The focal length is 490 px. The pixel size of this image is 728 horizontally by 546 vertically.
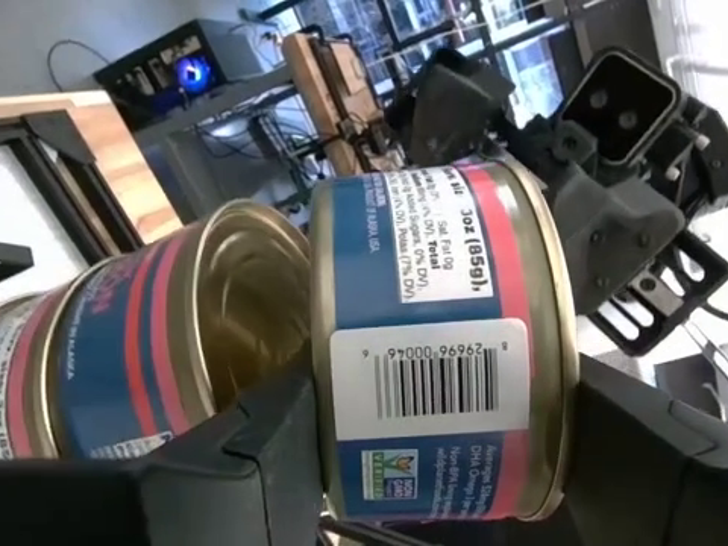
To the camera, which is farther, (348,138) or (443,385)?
(348,138)

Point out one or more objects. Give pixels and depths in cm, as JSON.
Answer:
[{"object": "gold-lidded tin", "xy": [428, 349], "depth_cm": 8.2}]

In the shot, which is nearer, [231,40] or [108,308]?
[108,308]

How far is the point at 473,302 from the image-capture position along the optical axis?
3.23 inches

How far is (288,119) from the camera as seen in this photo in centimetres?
265.6

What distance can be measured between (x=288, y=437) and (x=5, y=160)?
0.54m

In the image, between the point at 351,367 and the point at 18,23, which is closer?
the point at 351,367

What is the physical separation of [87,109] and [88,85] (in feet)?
4.58

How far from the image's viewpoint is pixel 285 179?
8.615 ft

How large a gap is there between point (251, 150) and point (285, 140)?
0.917ft

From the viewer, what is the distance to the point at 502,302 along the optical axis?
0.268 feet

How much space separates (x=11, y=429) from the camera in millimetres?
108

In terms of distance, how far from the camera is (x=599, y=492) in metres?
0.07

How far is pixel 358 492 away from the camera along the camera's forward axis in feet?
0.29

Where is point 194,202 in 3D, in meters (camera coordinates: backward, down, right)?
(-1.844, -0.259, -0.621)

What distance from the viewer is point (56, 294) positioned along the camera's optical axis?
0.13 m

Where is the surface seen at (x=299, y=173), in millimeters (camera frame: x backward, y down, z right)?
(-2663, -532, -342)

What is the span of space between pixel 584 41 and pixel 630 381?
4.70 metres
